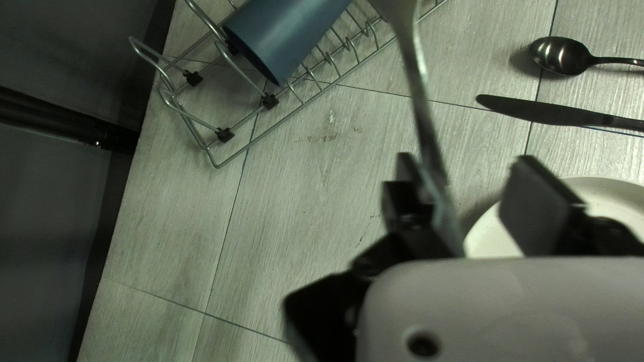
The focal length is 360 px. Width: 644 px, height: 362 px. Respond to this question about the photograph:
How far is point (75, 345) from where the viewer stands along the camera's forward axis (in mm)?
488

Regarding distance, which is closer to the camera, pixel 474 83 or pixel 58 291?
pixel 474 83

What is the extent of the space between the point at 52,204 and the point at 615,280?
0.56 meters

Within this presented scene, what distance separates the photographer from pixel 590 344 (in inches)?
2.52

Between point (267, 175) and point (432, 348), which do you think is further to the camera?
point (267, 175)

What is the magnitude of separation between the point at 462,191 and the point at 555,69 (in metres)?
0.16

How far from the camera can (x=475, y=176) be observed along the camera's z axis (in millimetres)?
391

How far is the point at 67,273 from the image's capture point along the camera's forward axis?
19.54 inches

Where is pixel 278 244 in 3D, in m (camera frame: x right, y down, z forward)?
(-0.049, 0.075, 0.428)

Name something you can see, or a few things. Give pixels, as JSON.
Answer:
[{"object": "fork handle", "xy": [424, 114]}]

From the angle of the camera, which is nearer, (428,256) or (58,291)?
(428,256)

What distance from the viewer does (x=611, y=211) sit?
14.14 inches

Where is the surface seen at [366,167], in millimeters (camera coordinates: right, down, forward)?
(53, -15, 415)

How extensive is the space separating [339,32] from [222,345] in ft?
1.32

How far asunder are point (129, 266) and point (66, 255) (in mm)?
104

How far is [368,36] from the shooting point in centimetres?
42.8

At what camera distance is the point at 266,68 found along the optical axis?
1.195 feet

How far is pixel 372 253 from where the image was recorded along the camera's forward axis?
109 mm
